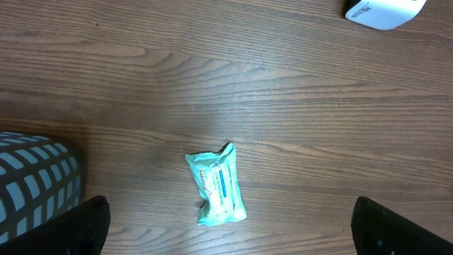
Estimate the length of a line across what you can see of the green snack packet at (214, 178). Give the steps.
Actual size ≈ 11.4 cm
Edges: (210, 152), (223, 223)
Size in the image = sqrt((223 - 210)^2 + (223 - 152)^2) = 72 px
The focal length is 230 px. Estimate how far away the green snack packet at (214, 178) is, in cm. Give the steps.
Depth = focal length * actual size / size in the image = 230 * 11.4 / 72 = 36.4 cm
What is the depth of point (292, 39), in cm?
37.1
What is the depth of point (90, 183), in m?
0.357
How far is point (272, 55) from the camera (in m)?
0.370
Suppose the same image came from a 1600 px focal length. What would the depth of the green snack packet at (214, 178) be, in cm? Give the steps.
Depth = focal length * actual size / size in the image = 1600 * 11.4 / 72 = 253.3 cm
